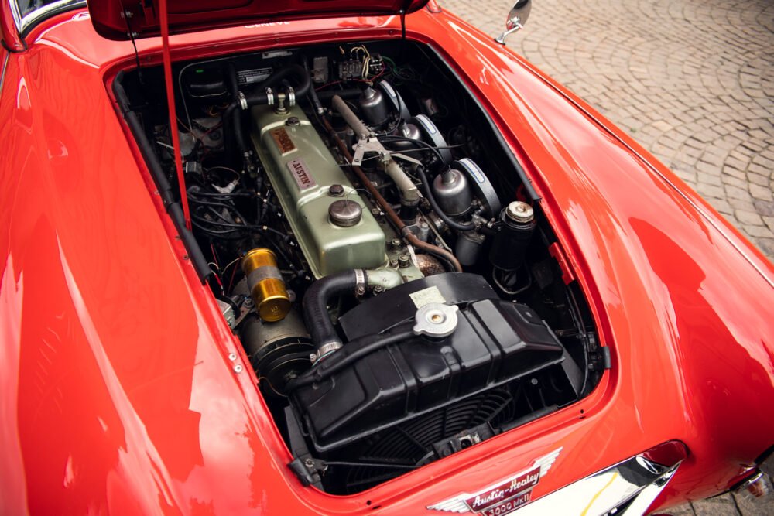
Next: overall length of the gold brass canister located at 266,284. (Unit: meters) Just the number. 0.14
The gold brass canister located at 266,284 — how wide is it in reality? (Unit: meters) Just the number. 0.06
